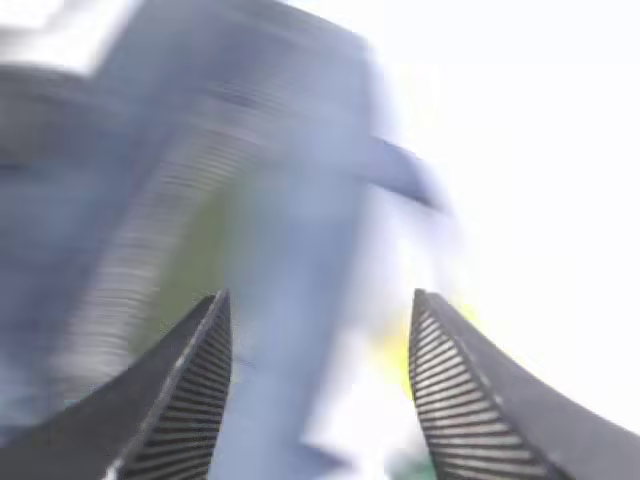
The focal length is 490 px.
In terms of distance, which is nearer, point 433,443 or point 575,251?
point 433,443

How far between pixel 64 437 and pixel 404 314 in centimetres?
24.2

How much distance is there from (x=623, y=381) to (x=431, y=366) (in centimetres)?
24.1

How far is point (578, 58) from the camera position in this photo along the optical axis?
0.364 meters

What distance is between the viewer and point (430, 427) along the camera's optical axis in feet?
0.338

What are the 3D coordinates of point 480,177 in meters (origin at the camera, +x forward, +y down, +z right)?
(0.334, -0.030, 0.107)

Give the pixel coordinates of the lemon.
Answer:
(395, 360)

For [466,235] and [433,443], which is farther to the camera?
[466,235]

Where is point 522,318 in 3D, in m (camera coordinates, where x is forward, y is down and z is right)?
(0.300, 0.059, 0.122)

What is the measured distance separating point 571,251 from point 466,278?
0.221 feet

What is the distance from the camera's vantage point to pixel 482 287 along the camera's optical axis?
1.010 ft

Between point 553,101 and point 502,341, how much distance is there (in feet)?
0.576

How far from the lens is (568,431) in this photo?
66 mm

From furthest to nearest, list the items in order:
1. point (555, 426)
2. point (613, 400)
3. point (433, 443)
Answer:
point (613, 400) → point (433, 443) → point (555, 426)

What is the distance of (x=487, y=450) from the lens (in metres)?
0.072

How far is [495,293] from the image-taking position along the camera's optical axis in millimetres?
306

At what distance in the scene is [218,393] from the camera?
0.108 m

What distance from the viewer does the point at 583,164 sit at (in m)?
0.329
